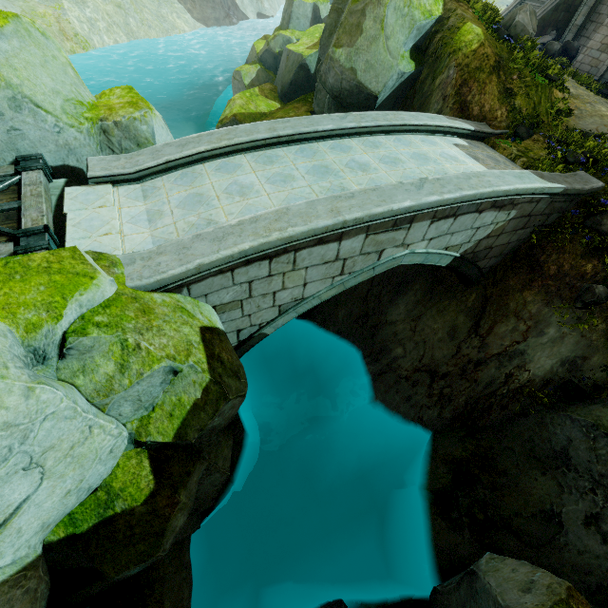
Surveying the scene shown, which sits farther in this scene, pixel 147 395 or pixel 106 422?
pixel 147 395

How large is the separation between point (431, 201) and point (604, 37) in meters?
18.0

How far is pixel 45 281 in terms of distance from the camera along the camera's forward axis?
3.64m

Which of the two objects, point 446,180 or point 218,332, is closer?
point 218,332

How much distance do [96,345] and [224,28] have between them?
197 feet

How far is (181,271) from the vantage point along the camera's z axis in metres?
4.51

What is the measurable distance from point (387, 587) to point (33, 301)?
1187 centimetres

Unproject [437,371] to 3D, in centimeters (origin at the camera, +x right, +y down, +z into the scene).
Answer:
(478, 243, 1088)

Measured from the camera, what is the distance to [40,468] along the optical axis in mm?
3309

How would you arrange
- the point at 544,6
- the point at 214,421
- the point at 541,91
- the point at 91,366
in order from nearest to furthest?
the point at 91,366 < the point at 214,421 < the point at 541,91 < the point at 544,6

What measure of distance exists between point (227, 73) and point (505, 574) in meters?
57.1

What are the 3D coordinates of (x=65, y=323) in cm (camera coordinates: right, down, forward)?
(-282, 23, 359)

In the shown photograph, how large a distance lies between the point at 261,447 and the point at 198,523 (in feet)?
22.1

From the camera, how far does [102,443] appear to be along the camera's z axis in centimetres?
387

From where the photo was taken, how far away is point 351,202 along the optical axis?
17.5 feet

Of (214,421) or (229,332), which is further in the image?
(229,332)

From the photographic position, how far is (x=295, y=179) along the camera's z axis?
6316 millimetres

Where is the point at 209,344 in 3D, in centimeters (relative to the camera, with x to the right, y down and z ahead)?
(-150, 64, 482)

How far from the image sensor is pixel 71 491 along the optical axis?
12.2 feet

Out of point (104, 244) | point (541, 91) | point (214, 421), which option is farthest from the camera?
point (541, 91)

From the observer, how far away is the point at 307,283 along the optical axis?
20.6ft

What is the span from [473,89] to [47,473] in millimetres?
13684

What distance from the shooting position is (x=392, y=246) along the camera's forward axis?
652 cm
